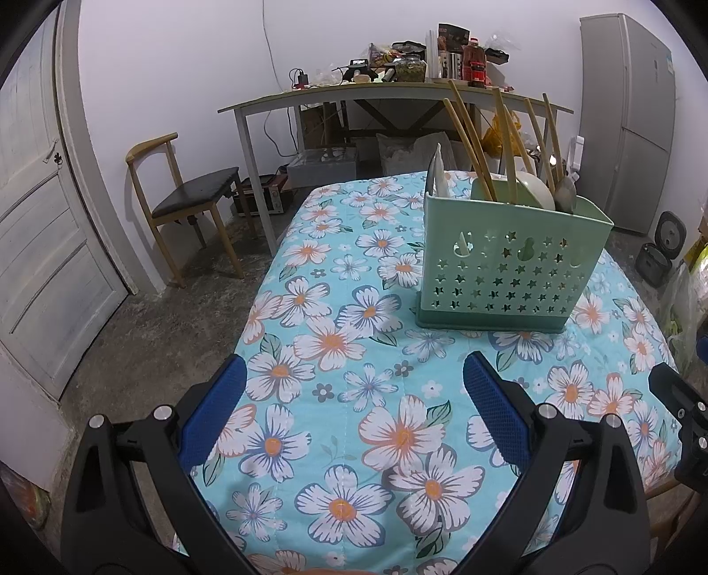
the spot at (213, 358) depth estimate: 0.836 m.
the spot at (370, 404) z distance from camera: 0.215 m.
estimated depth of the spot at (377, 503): 0.147 m.
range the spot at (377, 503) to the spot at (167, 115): 1.588 m.
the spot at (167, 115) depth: 0.924 m.
